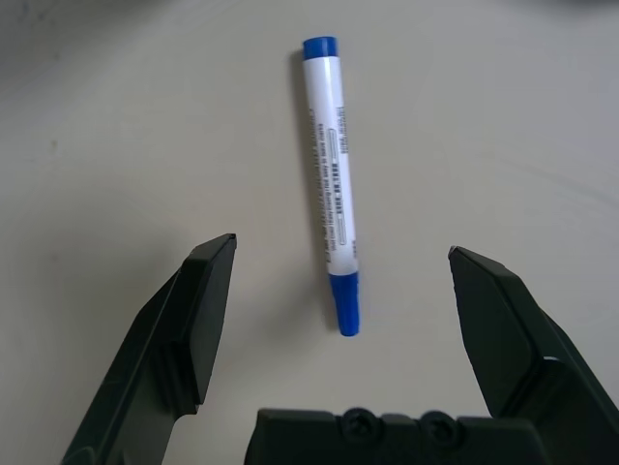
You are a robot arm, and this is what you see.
| depth reading for the point at [611, 246] | 17.9 cm. |
| measured depth of the point at [459, 81] | 16.1 cm. |
| the point at [48, 33]–the point at [549, 81] distance | 21.3 cm. |
